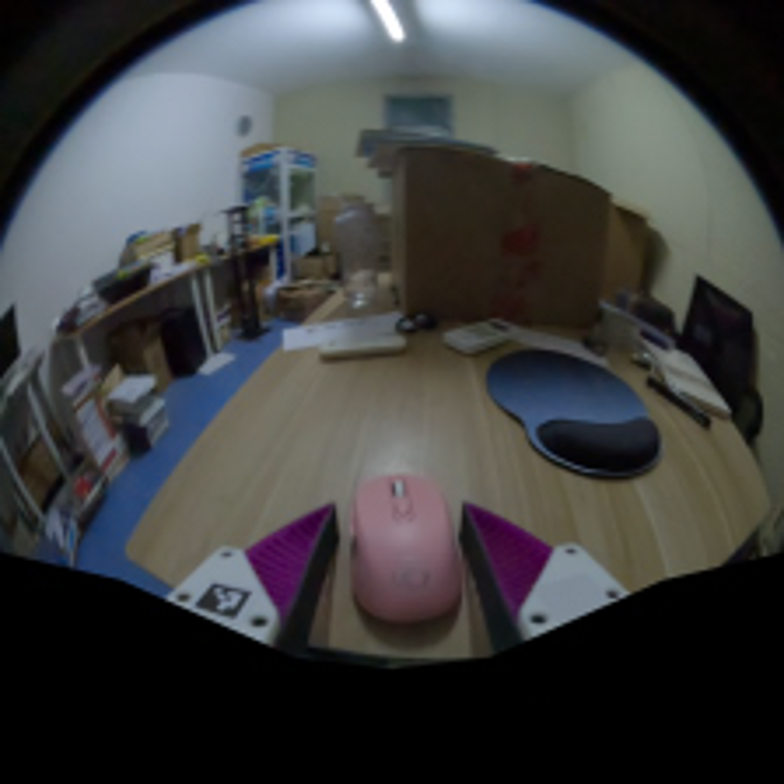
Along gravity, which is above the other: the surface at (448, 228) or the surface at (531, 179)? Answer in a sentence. It's the surface at (531, 179).
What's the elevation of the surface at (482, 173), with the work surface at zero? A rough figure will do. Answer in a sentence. Its height is 271 mm.
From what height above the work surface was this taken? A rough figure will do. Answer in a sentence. The camera is at 186 mm.
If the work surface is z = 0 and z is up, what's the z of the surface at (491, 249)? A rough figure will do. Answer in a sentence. Its height is 135 mm.
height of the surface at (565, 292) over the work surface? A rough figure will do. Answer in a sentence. It's 71 mm up.
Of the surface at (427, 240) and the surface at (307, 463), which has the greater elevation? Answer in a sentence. It's the surface at (427, 240).
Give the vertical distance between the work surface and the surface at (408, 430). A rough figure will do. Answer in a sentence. It's 0 mm up.
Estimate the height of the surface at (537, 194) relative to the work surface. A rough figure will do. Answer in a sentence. Its height is 251 mm.
